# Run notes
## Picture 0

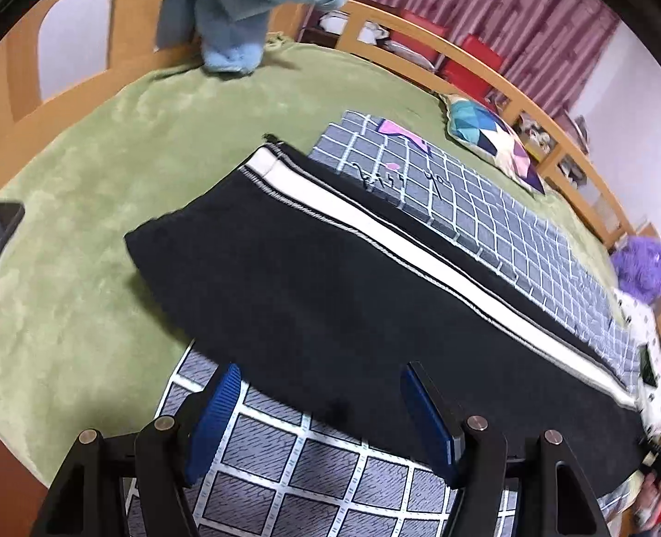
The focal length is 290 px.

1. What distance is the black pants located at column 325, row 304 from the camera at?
about 21.4 centimeters
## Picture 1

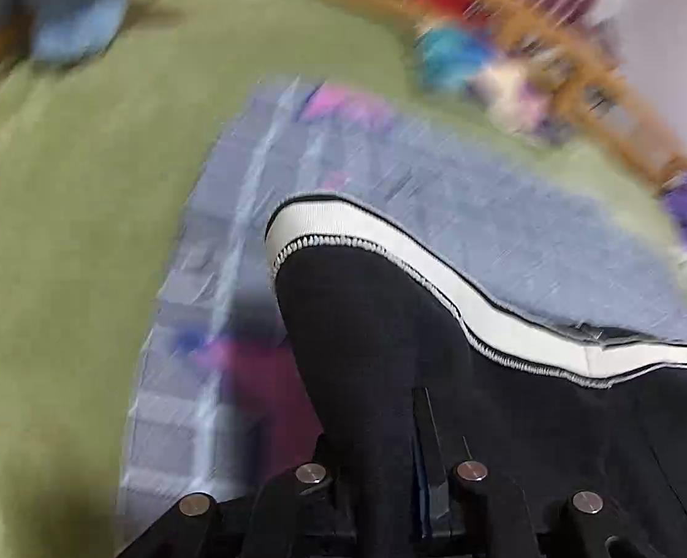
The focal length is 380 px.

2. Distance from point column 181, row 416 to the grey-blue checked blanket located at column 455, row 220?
about 29.0 centimeters
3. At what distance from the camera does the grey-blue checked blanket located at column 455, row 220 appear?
about 35.1 centimeters
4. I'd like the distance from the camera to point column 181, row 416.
about 17.6 centimeters
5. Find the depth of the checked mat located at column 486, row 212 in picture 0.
about 42.3 centimeters
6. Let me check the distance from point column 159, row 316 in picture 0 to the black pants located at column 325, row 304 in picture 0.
about 12.2 centimeters
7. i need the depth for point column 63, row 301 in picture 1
about 18.5 centimeters
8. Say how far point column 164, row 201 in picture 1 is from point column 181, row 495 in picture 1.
about 20.3 centimeters
